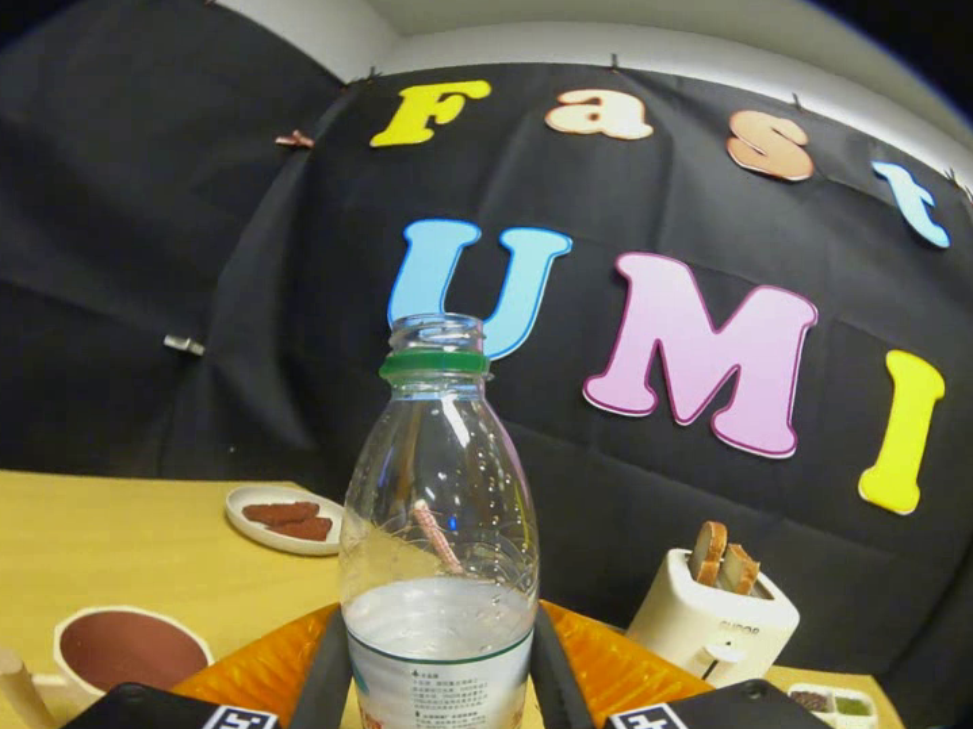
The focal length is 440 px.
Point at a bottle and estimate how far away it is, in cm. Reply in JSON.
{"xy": [440, 574], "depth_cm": 10.6}
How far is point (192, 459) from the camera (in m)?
1.040
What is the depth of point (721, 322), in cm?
57.4
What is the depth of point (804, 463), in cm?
49.7
